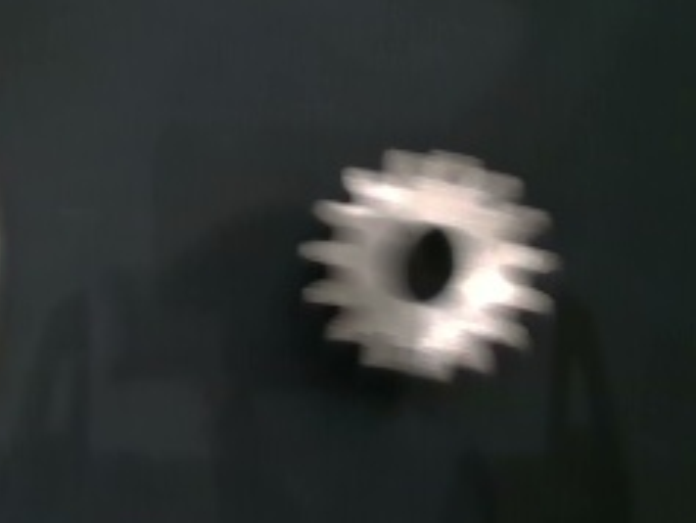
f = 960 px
**Question:** how far away is the spot at pixel [480, 98] from the camera in this shot
Roughly is fine.
**Answer:** Around 202 mm.

**Question:** camera to the spot at pixel [436, 124] distance pls
Roughly is fine.
**Answer:** 202 mm or so.

**Question:** how far away is the spot at pixel [480, 98] from the spot at pixel [280, 121]
Roughly is fine.
**Answer:** Just about 41 mm.

**Question:** Find the real distance, not the image one, between the spot at pixel [456, 215] and the spot at pixel [324, 154]. Roughly is fine.
**Answer:** About 34 mm apart.

